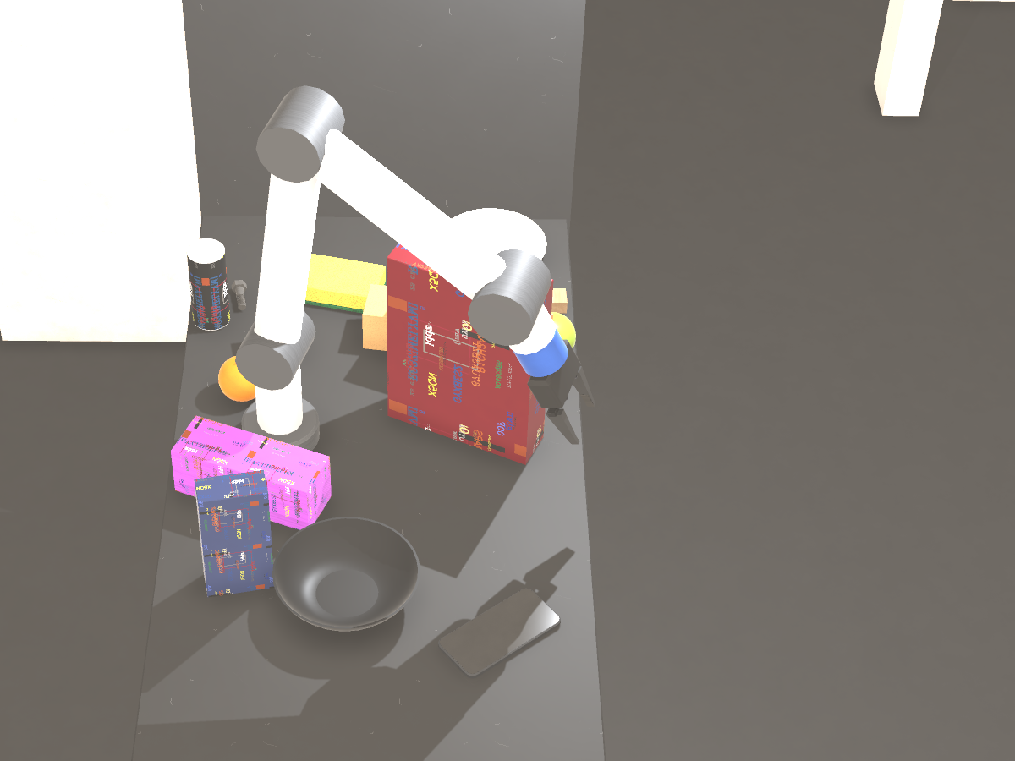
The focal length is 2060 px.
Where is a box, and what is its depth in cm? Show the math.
Location: (249, 451)
Edge pixels: (172, 449), (329, 497)
Apparent span = sqrt((329 - 172)**2 + (497 - 449)**2) = 164 px
True span ~ 21.2 cm
Depth = focal length * true span / apparent span = 2060 * 21.2 / 164 = 266.3 cm
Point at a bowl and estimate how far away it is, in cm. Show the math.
Location: (346, 573)
Edge pixels: (272, 574), (419, 574)
Apparent span = 419 - 272 = 147 px
True span ~ 18.3 cm
Depth = focal length * true span / apparent span = 2060 * 18.3 / 147 = 256.4 cm
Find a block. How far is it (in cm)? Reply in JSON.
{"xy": [559, 301], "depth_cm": 297.9}
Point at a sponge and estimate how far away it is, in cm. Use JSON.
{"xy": [342, 282], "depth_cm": 297.2}
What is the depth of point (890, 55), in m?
4.825
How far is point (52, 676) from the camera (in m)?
3.626
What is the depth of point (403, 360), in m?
2.741
